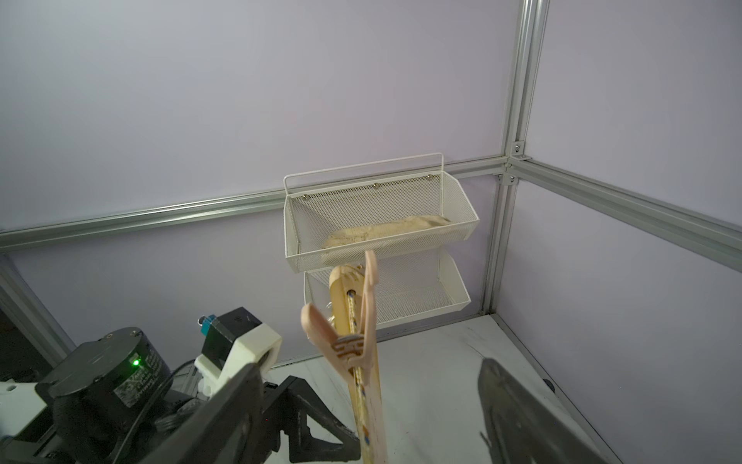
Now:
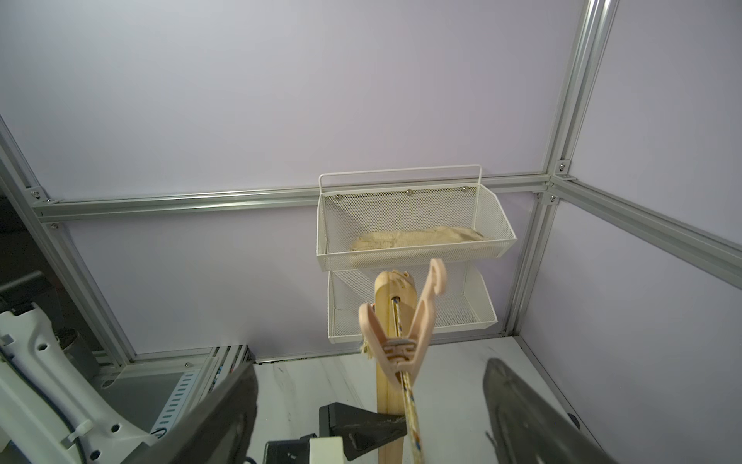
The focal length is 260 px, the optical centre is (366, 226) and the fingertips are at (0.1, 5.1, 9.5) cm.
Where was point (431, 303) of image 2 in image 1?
[370, 295]
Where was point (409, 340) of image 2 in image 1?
[360, 335]
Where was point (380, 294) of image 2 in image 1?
[334, 289]
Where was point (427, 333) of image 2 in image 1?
[369, 326]
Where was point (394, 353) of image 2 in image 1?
[346, 350]
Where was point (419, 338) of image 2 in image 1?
[365, 332]
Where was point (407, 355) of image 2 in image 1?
[358, 350]
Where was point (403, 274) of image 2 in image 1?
[356, 266]
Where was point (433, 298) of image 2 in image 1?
[372, 289]
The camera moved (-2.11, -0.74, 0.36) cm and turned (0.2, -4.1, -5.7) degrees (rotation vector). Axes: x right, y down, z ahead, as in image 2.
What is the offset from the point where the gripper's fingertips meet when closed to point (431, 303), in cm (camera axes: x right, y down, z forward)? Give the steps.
In image 1: (370, 295)
Lens distortion: small
Without the rotation = (370, 295) rotated by (-0.2, 4.1, 5.7) degrees = (382, 297)
Disparity in x = 382 − 431 = -49 px
Pixels from centre = 382 − 366 = 16 px
Depth = (focal length × move right − pixels from centre × move ahead) / disparity = (260 × (-2.11) − 16 × 0.36) / (-49) = (-548.6 − 5.76) / (-49) = -554.36 / (-49) = 11.3 cm
Right of the camera ≈ 2.8 cm
Down from the camera ≈ 3.1 cm
Offset = (right, down, depth) − fingertips = (2.8, 3.1, 11.3) − (0.1, 5.1, 9.5) = (2.7, -2.0, 1.8) cm
Would closing now pinch that exact spot? no
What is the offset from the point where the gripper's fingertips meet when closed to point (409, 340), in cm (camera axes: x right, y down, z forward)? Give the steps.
In image 1: (360, 335)
Lens distortion: small
Without the rotation = (360, 335) rotated by (-0.2, 4.1, 5.7) degrees = (368, 336)
Disparity in x = 368 − 409 = -41 px
Pixels from centre = 368 − 366 = 2 px
Depth = (focal length × move right − pixels from centre × move ahead) / disparity = (260 × (-2.11) − 2 × 0.36) / (-41) = (-548.6 − 0.72) / (-41) = -549.32 / (-41) = 13.4 cm
Right of the camera ≈ 2.2 cm
Down from the camera ≈ 5.5 cm
Offset = (right, down, depth) − fingertips = (2.2, 5.5, 13.4) − (0.1, 5.1, 9.5) = (2.1, 0.4, 3.9) cm
Would closing now pinch that exact spot? no
